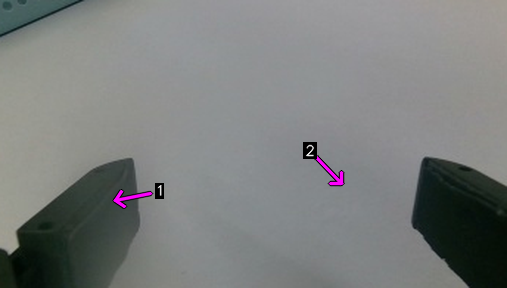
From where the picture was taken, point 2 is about 0.171 m away.
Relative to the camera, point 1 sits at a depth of 0.076 m.
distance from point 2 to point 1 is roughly 0.124 m
